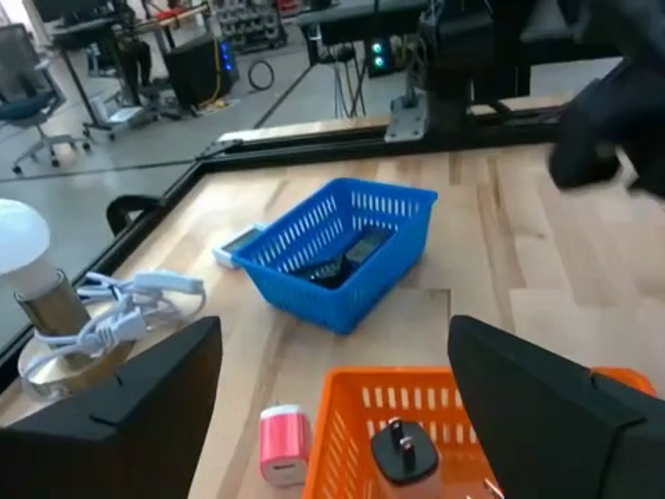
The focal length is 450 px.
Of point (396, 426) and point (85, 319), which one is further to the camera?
point (85, 319)

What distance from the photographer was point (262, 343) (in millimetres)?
358

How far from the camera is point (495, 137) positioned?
582 mm

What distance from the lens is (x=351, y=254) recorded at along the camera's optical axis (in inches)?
16.25

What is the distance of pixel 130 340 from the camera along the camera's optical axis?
374 millimetres

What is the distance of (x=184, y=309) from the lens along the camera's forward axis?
40.2 centimetres

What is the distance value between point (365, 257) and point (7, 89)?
14.423 feet

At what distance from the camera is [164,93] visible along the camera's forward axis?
4.519 metres

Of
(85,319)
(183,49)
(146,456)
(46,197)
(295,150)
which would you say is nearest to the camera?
(146,456)

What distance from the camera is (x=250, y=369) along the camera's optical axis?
0.336m

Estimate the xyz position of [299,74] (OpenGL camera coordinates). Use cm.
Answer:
(-34.8, 182.5, -467.1)

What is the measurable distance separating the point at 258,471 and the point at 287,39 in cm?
582.3

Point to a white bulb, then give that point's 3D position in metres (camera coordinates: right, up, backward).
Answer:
[3, 237], at (-0.232, 0.008, -0.297)

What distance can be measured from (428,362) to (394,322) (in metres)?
0.048

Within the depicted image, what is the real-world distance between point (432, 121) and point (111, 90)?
4.890 metres

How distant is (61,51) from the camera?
3.788 meters

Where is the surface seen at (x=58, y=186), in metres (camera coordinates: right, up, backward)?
(-2.220, 0.512, -3.462)

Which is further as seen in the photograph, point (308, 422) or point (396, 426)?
point (308, 422)
